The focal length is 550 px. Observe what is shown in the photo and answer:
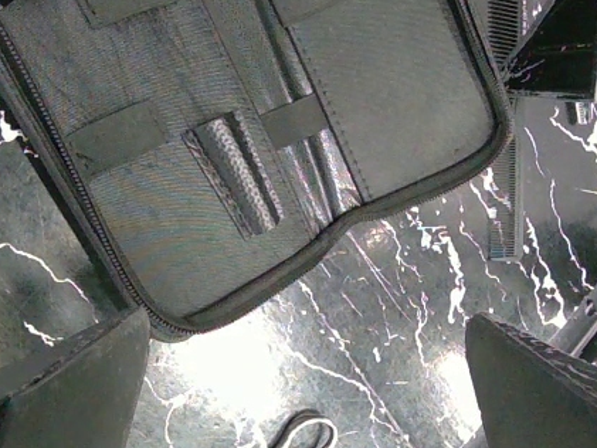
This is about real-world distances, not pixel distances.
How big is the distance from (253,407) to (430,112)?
0.17 meters

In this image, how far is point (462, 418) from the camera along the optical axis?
32.6cm

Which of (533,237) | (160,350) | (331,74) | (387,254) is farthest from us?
(533,237)

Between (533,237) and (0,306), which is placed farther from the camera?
(533,237)

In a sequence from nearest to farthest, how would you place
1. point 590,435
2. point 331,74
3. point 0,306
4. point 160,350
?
point 590,435 < point 0,306 < point 160,350 < point 331,74

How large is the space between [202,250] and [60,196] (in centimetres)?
6.1

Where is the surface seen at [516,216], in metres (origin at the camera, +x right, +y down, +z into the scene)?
(0.137, -0.005, 0.344)

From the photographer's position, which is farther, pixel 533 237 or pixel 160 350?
pixel 533 237

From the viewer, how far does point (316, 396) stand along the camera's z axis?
28.0cm

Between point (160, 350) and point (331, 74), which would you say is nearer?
point (160, 350)

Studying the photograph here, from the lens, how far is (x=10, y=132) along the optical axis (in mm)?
218

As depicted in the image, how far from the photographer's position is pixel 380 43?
268mm

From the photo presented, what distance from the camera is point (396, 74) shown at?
271 millimetres

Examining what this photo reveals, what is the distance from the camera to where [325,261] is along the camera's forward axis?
0.924ft

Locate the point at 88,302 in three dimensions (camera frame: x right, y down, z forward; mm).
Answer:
(-88, 33, 231)

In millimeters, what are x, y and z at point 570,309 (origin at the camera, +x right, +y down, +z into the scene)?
(187, 59, 370)

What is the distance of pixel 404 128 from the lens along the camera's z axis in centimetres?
27.6

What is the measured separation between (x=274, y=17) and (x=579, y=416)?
8.62 inches

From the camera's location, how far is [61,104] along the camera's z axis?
20.9 cm

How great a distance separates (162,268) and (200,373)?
5.8 centimetres

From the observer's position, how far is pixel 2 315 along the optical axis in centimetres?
21.7

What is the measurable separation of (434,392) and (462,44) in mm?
191

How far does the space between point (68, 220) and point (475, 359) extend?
16.9 cm
